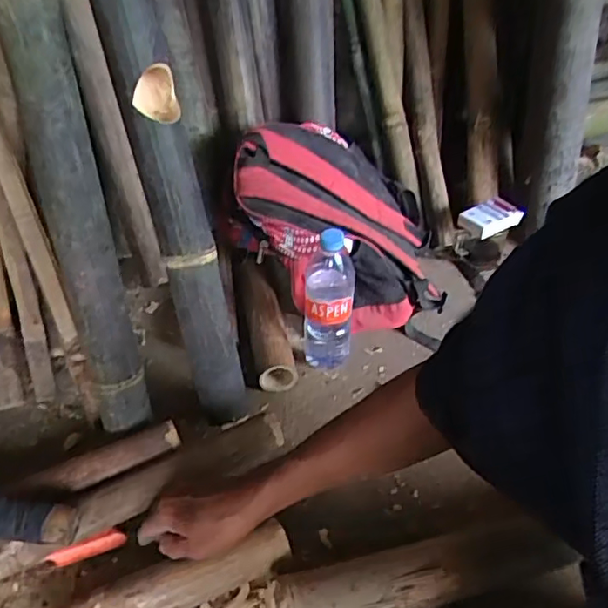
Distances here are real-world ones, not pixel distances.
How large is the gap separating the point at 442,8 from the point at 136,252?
0.75m

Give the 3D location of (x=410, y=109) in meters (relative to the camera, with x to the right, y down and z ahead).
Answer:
(0.204, -0.372, 1.120)

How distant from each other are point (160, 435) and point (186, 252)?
22.4cm

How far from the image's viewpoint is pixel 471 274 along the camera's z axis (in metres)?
1.05

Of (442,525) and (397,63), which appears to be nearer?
(442,525)

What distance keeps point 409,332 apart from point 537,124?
477mm

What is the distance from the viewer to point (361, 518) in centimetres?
71.5

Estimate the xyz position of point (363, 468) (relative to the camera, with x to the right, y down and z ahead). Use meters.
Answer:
(0.054, 0.148, 0.531)

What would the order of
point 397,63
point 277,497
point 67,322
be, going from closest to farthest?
1. point 277,497
2. point 67,322
3. point 397,63

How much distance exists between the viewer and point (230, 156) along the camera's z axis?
3.432 ft

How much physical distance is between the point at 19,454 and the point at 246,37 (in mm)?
786

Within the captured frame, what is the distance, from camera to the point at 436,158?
1.07 m

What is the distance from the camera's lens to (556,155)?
965 millimetres

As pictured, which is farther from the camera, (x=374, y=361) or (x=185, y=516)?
(x=374, y=361)

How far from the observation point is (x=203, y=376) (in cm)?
75.0

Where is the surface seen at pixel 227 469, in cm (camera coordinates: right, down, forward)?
(-8.9, 19.3, 68.3)

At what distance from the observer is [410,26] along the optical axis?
43.16 inches

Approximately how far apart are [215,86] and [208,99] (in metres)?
0.04

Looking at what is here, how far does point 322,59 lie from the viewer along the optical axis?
1170 mm

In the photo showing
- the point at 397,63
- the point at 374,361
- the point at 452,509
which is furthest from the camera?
the point at 397,63

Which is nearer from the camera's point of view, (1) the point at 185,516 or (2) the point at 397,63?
(1) the point at 185,516

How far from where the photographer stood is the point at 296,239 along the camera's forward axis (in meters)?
0.83

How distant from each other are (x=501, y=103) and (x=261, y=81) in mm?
446
